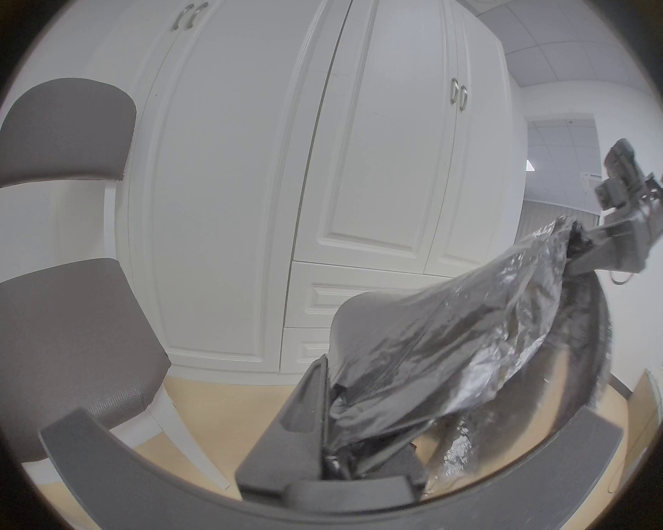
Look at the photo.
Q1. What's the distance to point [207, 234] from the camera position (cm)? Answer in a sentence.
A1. Point [207, 234] sits 34.0 cm from the camera.

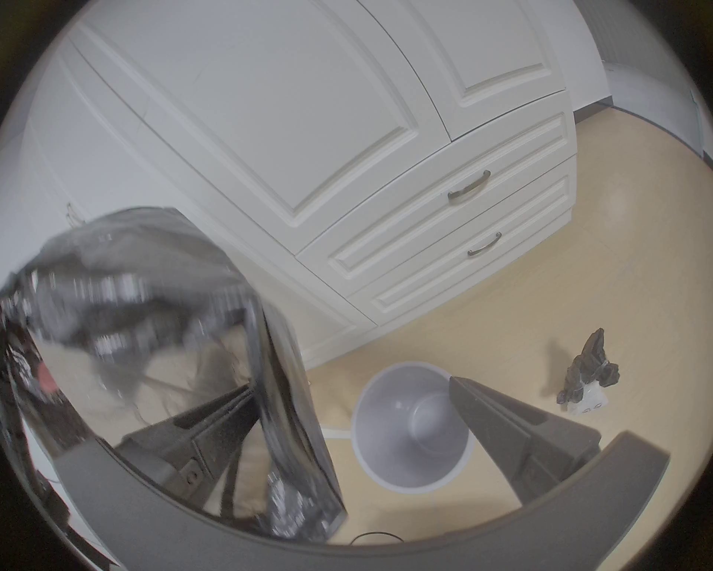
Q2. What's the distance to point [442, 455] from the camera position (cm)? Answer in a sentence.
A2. Point [442, 455] sits 35.2 cm from the camera.

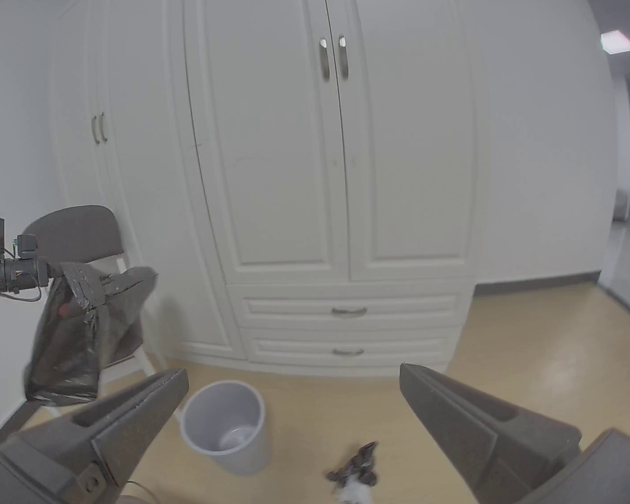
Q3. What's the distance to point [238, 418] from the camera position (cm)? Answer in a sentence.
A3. Point [238, 418] sits 61.6 cm from the camera.

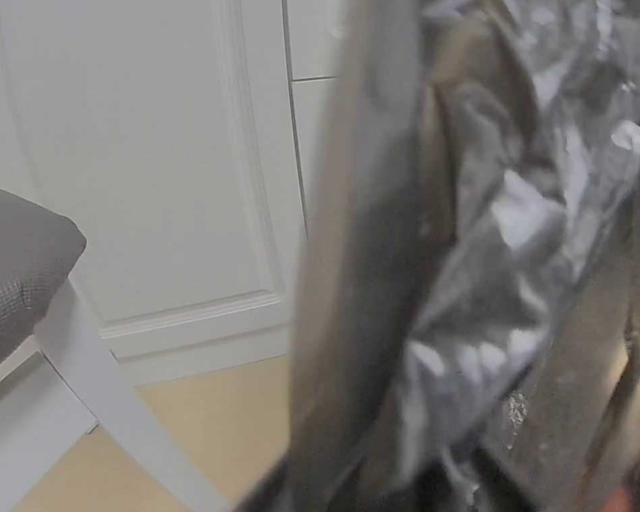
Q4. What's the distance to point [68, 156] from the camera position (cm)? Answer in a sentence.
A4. Point [68, 156] sits 36.8 cm from the camera.

